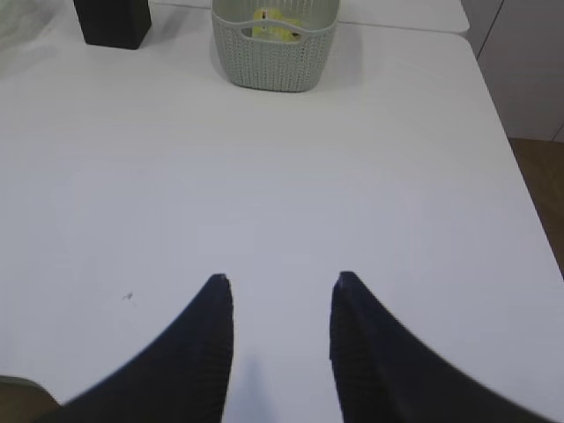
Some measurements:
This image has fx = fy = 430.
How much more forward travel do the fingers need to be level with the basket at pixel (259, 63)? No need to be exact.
17 inches.
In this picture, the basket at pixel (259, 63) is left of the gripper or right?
Left.
